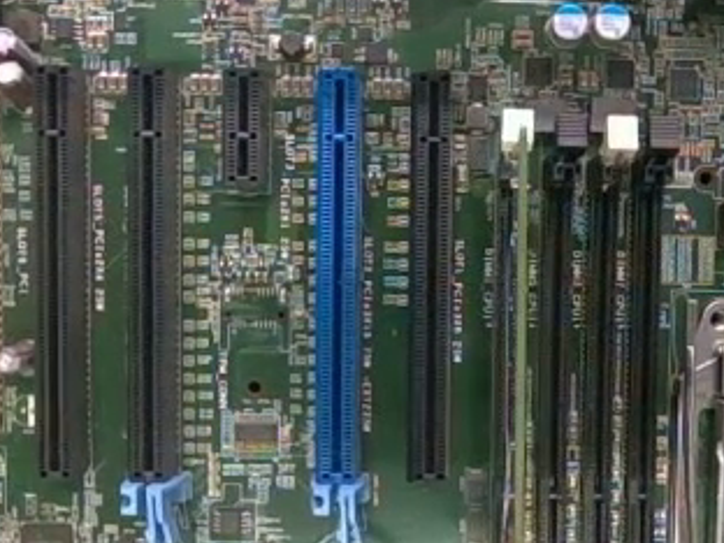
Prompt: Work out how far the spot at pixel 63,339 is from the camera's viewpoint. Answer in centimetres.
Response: 21.2 cm from the camera.

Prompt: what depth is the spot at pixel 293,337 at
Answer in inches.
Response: Roughly 8.4 in.

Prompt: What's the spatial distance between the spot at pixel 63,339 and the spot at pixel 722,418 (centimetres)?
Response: approx 15.0 cm

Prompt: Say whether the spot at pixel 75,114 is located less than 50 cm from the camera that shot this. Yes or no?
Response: Yes.

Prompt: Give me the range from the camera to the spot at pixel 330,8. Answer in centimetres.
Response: About 21.4 cm.

